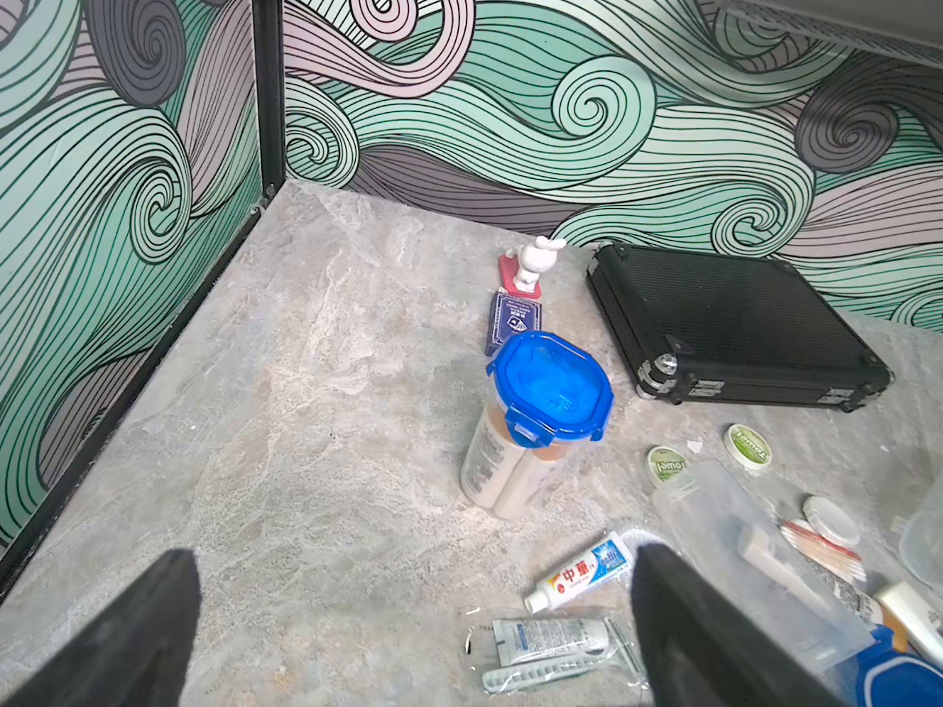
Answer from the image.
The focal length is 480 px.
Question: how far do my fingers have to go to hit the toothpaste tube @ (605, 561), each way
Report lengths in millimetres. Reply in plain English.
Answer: Approximately 158 millimetres right, 275 millimetres down and 194 millimetres forward.

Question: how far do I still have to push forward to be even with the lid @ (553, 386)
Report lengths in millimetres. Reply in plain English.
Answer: 212 millimetres in the pointing direction.

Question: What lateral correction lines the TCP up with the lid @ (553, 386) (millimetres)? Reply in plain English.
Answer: Roughly 100 millimetres right.

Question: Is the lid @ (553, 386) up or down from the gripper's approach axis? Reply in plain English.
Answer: To aim directly at the lid @ (553, 386), the end effector must shift, in its own frame, down.

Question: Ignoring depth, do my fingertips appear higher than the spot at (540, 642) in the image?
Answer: Yes.

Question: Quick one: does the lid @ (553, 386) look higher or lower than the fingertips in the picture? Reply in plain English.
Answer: In the picture, the lid @ (553, 386) appears higher than the fingertips.

